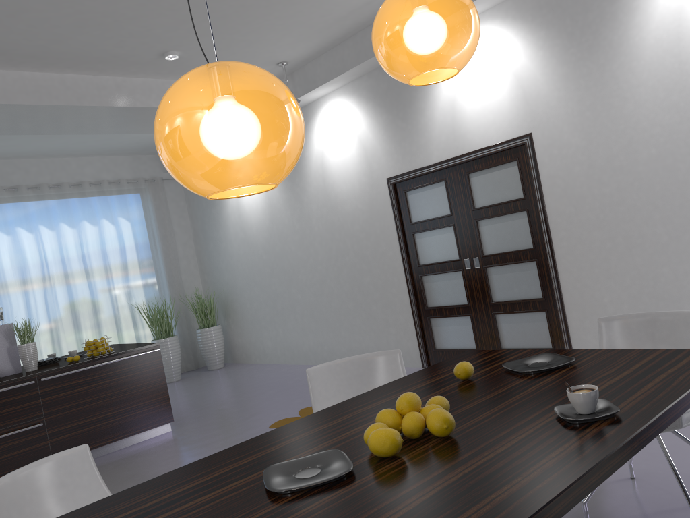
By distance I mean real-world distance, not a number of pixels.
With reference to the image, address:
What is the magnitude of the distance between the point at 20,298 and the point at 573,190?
7.04 meters

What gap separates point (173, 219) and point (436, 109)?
540 centimetres

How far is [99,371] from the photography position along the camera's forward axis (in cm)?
530

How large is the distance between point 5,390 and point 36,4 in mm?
2948

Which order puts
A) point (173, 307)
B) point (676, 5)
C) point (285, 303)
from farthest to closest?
point (173, 307) → point (285, 303) → point (676, 5)

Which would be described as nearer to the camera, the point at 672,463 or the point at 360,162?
the point at 672,463

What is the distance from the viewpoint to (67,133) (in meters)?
6.47

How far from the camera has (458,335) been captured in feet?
19.8

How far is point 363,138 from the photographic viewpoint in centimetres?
657

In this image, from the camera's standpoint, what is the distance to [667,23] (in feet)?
13.7

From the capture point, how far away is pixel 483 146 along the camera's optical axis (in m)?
5.45

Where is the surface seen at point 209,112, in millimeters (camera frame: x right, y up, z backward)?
(-289, 312, -1272)

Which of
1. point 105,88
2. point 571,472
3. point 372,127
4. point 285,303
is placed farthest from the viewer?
point 285,303

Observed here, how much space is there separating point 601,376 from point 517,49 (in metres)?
3.83

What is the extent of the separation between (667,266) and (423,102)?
8.84 ft

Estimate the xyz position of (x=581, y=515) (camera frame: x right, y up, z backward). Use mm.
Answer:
(1051, -1138, -2653)

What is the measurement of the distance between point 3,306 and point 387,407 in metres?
7.45

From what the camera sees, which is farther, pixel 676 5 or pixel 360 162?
pixel 360 162

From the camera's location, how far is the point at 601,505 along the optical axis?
8.89 feet

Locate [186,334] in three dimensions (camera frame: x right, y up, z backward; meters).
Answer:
(-2.52, -1.19, -9.47)

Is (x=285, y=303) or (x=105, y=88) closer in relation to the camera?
(x=105, y=88)

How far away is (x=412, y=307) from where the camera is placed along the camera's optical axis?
6.38 metres

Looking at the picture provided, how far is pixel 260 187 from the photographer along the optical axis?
1.55m
